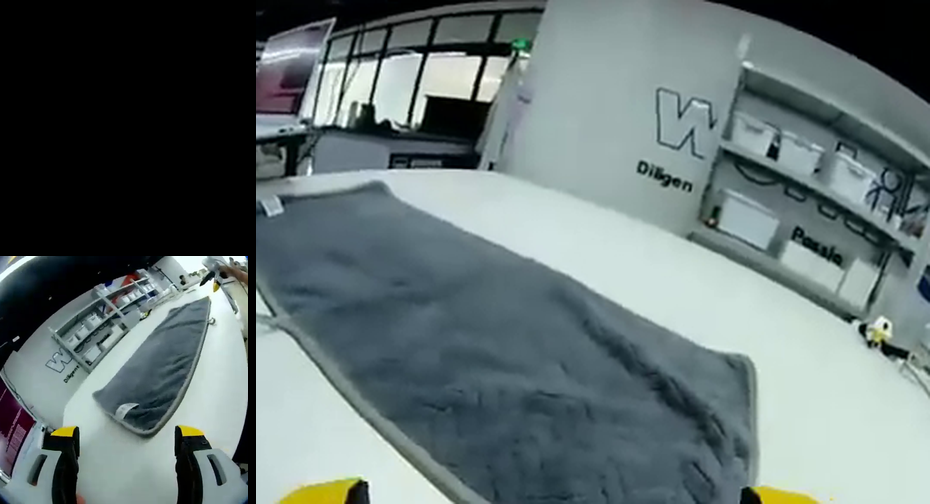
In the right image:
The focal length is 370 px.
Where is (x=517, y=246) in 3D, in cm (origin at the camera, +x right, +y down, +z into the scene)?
(-11.5, -1.1, 55.8)

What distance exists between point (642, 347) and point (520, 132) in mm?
2961

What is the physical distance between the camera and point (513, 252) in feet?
1.683

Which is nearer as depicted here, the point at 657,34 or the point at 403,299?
the point at 403,299

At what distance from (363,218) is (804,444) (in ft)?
2.098

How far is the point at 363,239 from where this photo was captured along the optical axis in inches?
15.96

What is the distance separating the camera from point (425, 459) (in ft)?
0.519

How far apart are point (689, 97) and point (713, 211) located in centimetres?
96.3

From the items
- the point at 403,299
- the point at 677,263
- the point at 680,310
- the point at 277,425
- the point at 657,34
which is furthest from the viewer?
the point at 657,34

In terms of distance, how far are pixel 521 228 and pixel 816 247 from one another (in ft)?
8.394

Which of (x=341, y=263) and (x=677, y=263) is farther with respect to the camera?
(x=677, y=263)

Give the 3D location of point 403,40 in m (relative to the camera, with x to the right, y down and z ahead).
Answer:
(-2.535, -3.259, 4.166)

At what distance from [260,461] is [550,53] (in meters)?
3.265

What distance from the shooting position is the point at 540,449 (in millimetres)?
192

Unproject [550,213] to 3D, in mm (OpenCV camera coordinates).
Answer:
(-101, -96, 892)

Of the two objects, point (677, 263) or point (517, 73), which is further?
point (517, 73)

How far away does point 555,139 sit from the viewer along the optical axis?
9.714 ft

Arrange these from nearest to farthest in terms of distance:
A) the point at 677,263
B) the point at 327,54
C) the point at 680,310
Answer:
the point at 680,310
the point at 677,263
the point at 327,54

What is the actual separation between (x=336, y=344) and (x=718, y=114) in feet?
9.486

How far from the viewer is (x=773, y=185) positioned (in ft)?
8.239

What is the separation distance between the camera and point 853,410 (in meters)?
0.394

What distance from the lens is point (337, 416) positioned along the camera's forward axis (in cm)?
16.2

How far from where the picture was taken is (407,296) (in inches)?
12.23
